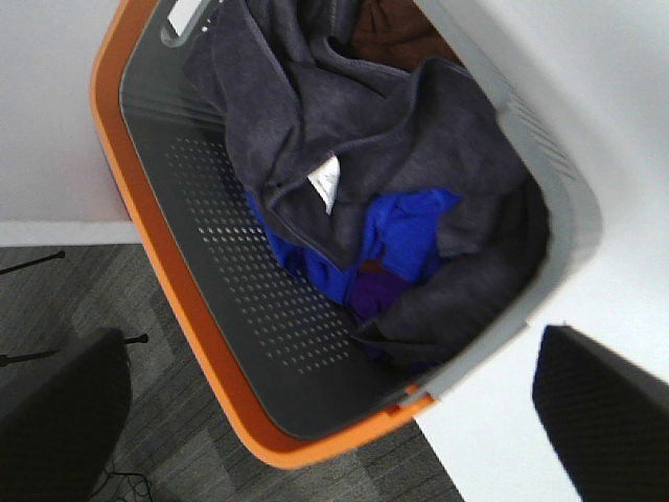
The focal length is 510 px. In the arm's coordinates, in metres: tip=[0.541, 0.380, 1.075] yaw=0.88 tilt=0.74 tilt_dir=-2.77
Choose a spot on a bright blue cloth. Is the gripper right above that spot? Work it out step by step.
Bright blue cloth: pixel (402, 235)
Where the gripper would land: (526, 293)
Gap right in the image ≈ -0.134 m
Gap up in the image ≈ 0.019 m
Image right, in the arm's axes = (cos(yaw), sin(yaw)) = (cos(0.88), sin(0.88)) = (0.637, 0.771)
Image up, in the arm's axes = (-sin(yaw), cos(yaw)) = (-0.771, 0.637)
Move = gap right × image right + gap up × image up = -0.134 × (0.637, 0.771) + 0.019 × (-0.771, 0.637) = (-0.100, -0.091) m
Target = tip + move = (0.541, 0.380) + (-0.100, -0.091) = (0.441, 0.289) m
Length of the move = √((-0.100)² + (-0.091)²) = 0.135 m
Lined up (within 0.02 m)? 0.135 ≥ 0.02, so no
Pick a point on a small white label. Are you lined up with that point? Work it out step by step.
Small white label: pixel (325, 185)
Where the gripper would land: (526, 293)
Gap right in the image ≈ -0.158 m
Gap up in the image ≈ 0.056 m
Image right, in the arm's axes = (cos(yaw), sin(yaw)) = (cos(0.88), sin(0.88)) = (0.637, 0.771)
Image up, in the arm's axes = (-sin(yaw), cos(yaw)) = (-0.771, 0.637)
Move = gap right × image right + gap up × image up = -0.158 × (0.637, 0.771) + 0.056 × (-0.771, 0.637) = (-0.144, -0.086) m
Target = tip + move = (0.541, 0.380) + (-0.144, -0.086) = (0.397, 0.294) m
Length of the move = √((-0.144)² + (-0.086)²) = 0.168 m
Lined up (within 0.02 m)? 0.168 ≥ 0.02, so no
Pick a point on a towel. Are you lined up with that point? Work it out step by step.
Towel: pixel (283, 94)
Where the gripper would land: (526, 293)
Gap right in the image ≈ -0.229 m
Gap up in the image ≈ 0.136 m
Image right, in the arm's axes = (cos(yaw), sin(yaw)) = (cos(0.88), sin(0.88)) = (0.637, 0.771)
Image up, in the arm's axes = (-sin(yaw), cos(yaw)) = (-0.771, 0.637)
Move = gap right × image right + gap up × image up = -0.229 × (0.637, 0.771) + 0.136 × (-0.771, 0.637) = (-0.251, -0.090) m
Target = tip + move = (0.541, 0.380) + (-0.251, -0.090) = (0.290, 0.290) m
Length of the move = √((-0.251)² + (-0.090)²) = 0.267 m
Lined up (within 0.02 m)? 0.267 ≥ 0.02, so no
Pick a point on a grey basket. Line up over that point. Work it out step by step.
Grey basket: pixel (210, 241)
Where the gripper would land: (526, 293)
Gap right in the image ≈ -0.284 m
Gap up in the image ≈ 0.011 m
Image right, in the arm's axes = (cos(yaw), sin(yaw)) = (cos(0.88), sin(0.88)) = (0.637, 0.771)
Image up, in the arm's axes = (-sin(yaw), cos(yaw)) = (-0.771, 0.637)
Move = gap right × image right + gap up × image up = -0.284 × (0.637, 0.771) + 0.011 × (-0.771, 0.637) = (-0.189, -0.212) m
Target = tip + move = (0.541, 0.380) + (-0.189, -0.212) = (0.352, 0.168) m
Length of the move = √((-0.189)² + (-0.212)²) = 0.284 m
Lined up already (within 0.02 m)? 0.284 ≥ 0.02, so no
